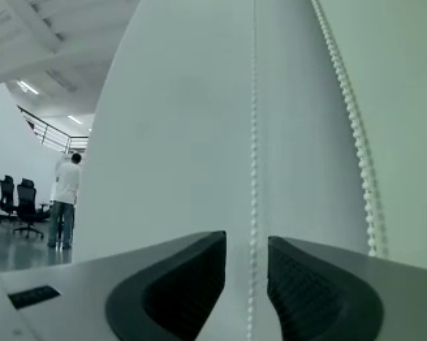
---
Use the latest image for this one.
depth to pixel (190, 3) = 18.1 centimetres
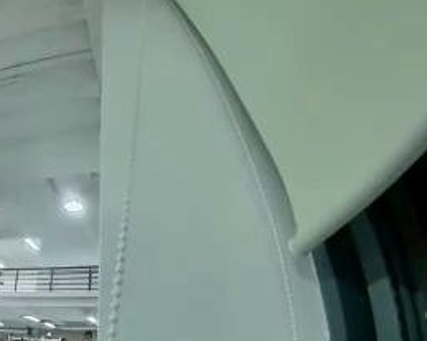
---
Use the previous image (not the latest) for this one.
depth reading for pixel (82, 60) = 177.2 centimetres
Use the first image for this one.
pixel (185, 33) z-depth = 17.0 centimetres
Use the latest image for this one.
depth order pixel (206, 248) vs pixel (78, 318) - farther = pixel (78, 318)
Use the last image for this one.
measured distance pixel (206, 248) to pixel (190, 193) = 6.5 centimetres
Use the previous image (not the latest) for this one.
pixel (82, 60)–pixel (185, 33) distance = 235.3 centimetres
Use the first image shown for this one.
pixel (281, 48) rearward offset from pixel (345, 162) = 2.7 centimetres
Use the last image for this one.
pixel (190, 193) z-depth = 28.9 centimetres
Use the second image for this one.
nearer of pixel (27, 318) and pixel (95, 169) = pixel (95, 169)
